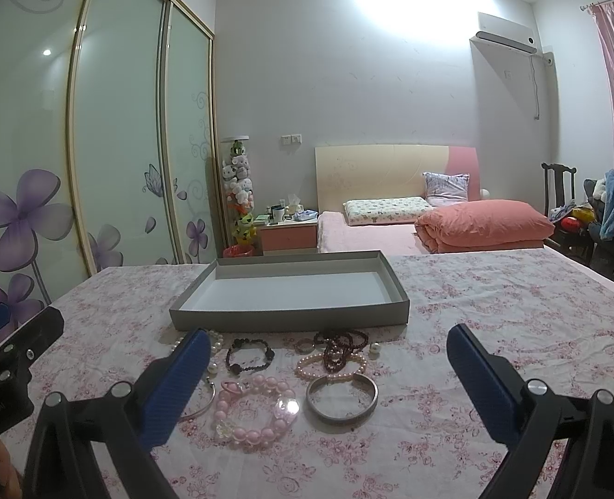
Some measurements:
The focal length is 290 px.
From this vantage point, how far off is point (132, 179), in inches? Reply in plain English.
From where the picture was taken, point (132, 179) is about 50.4 inches away.

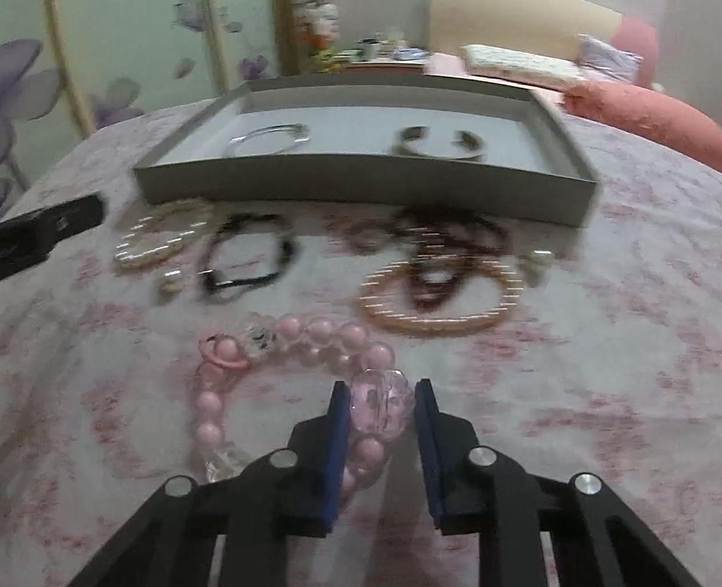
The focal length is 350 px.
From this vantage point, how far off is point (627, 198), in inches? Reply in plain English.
From where the picture was taken, point (627, 198) is about 8.5 inches away.

